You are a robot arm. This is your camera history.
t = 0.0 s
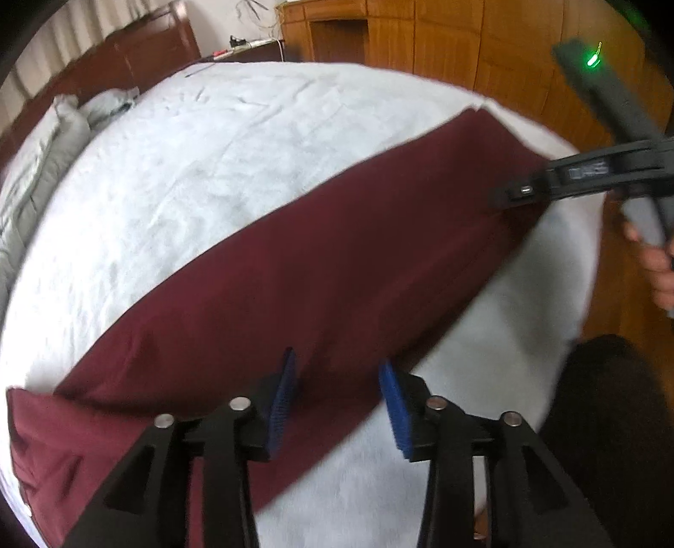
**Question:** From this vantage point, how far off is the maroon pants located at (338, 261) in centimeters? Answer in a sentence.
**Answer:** The camera sees the maroon pants located at (338, 261) at a depth of 17.4 cm.

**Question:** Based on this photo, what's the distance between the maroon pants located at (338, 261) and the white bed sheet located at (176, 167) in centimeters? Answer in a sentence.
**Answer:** The distance separating the maroon pants located at (338, 261) and the white bed sheet located at (176, 167) is roughly 28.0 cm.

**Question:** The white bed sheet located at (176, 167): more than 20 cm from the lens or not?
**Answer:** Yes.

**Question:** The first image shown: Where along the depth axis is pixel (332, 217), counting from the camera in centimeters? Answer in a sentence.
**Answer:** The estimated depth of pixel (332, 217) from the camera is 19.0 cm.

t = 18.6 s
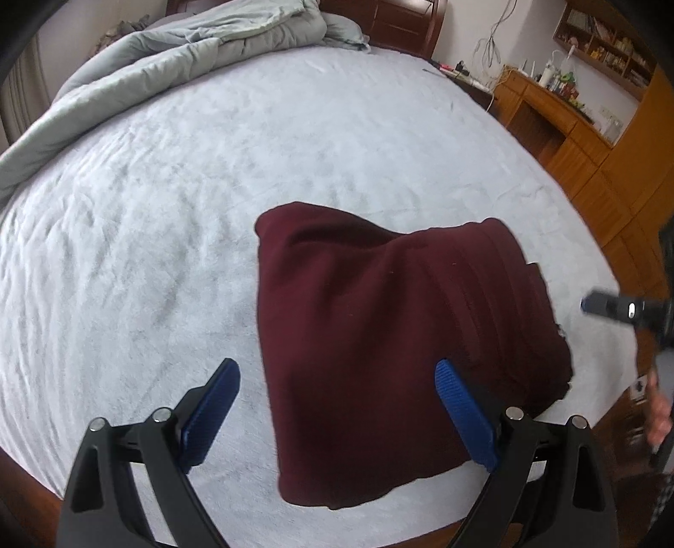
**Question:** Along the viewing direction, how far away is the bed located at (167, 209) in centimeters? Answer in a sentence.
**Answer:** In this image, the depth of the bed located at (167, 209) is roughly 25.3 cm.

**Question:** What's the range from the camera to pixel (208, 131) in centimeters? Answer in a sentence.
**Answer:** The distance between the camera and pixel (208, 131) comes out to 38.4 cm.

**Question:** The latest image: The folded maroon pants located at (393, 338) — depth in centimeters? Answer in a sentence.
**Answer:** The picture puts the folded maroon pants located at (393, 338) at a depth of 13.5 cm.

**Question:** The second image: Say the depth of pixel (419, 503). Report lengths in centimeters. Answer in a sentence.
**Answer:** Pixel (419, 503) appears at a camera distance of 14.4 cm.

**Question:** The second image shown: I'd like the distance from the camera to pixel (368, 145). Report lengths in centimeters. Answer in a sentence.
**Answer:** The estimated depth of pixel (368, 145) from the camera is 40.4 cm.

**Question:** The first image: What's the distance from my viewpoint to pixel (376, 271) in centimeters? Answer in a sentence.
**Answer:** Judging by eye, pixel (376, 271) is 17.1 cm from the camera.

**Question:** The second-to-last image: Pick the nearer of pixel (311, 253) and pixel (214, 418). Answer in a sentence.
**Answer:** Of pixel (311, 253) and pixel (214, 418), nearest the camera position is pixel (214, 418).

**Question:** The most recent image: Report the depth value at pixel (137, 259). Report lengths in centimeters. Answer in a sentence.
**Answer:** The camera is separated from pixel (137, 259) by 20.6 cm.

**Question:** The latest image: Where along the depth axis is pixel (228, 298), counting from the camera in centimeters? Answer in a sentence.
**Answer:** The picture puts pixel (228, 298) at a depth of 20.8 cm.

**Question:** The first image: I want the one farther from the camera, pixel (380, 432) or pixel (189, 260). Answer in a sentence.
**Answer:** Of pixel (380, 432) and pixel (189, 260), the one sitting further away is pixel (189, 260).

